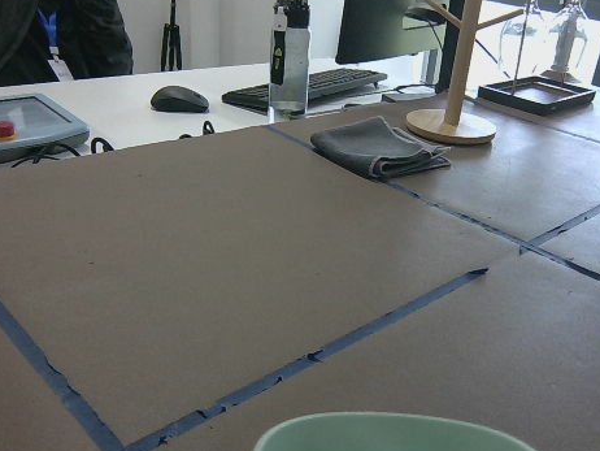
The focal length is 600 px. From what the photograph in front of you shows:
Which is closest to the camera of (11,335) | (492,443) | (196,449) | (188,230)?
(492,443)

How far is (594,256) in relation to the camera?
0.533 metres

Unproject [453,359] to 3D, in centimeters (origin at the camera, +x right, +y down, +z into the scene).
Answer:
(10.0, 8.7, 38.5)

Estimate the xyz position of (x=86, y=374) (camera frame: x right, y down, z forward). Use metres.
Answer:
(-0.122, 0.086, 0.354)

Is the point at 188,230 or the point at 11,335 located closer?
the point at 11,335

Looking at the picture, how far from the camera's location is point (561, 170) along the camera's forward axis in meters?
0.741

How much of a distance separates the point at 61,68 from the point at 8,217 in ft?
3.526

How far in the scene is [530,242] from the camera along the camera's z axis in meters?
0.552

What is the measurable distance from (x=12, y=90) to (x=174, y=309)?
3.223 feet

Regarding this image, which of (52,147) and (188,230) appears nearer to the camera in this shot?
(188,230)

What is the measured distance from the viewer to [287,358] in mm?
378

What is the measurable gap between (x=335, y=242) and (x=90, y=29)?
3.970ft

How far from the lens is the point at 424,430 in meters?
0.157

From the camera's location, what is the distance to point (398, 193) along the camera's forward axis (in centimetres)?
63.8

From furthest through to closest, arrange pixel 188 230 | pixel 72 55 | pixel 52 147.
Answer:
pixel 72 55
pixel 52 147
pixel 188 230

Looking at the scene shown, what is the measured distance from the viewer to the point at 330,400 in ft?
1.128

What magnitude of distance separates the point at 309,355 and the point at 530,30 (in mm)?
953

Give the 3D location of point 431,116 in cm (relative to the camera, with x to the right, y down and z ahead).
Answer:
(19.0, -15.7, 86.6)

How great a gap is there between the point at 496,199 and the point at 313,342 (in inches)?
13.26

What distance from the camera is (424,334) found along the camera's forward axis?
0.409 m

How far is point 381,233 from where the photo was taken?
1.798 ft

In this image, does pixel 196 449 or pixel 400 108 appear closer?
pixel 196 449

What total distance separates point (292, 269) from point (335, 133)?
0.305 metres
